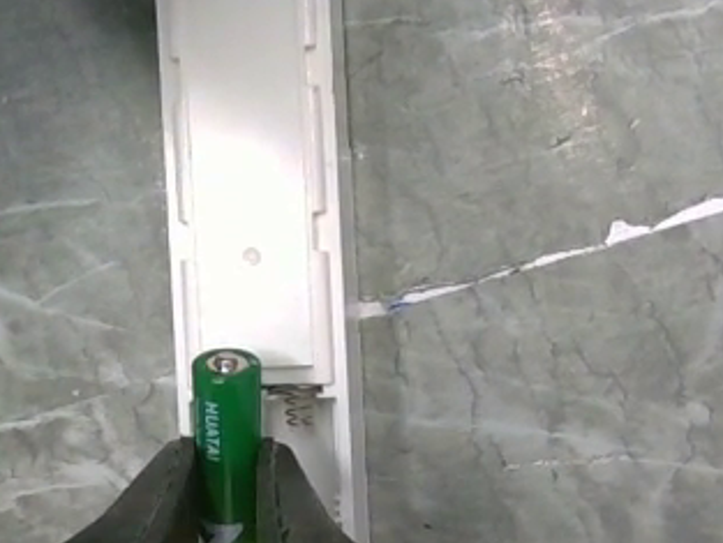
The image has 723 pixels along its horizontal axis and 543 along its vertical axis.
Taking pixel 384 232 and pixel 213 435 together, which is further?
pixel 384 232

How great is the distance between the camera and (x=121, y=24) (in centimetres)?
17.5

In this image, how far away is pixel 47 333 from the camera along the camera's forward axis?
0.574 feet

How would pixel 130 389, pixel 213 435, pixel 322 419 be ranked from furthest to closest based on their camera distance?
pixel 130 389, pixel 322 419, pixel 213 435

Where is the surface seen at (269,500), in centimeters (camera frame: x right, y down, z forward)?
(-1.2, 2.9, 11.3)

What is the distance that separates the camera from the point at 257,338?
0.149 meters

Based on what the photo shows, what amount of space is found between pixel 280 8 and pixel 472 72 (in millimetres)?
38

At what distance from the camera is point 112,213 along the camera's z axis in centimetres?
17.4

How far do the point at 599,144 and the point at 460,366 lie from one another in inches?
1.78

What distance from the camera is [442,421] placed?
16.7 centimetres

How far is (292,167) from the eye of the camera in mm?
149

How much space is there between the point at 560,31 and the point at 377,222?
4.5 centimetres

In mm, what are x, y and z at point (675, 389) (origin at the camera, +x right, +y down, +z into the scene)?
(54, 21, 163)

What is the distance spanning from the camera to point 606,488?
16.3 centimetres

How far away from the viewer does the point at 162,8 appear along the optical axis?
15.2 cm

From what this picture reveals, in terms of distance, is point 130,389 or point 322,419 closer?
point 322,419

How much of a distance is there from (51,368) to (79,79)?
57 millimetres

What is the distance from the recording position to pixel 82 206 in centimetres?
17.5

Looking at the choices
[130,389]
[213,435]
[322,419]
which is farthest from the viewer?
[130,389]

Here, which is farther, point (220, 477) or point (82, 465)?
point (82, 465)

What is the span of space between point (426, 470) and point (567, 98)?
70mm

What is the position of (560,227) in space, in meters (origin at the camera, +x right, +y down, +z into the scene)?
(0.034, -0.007, 0.165)

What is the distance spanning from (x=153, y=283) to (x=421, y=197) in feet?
0.174
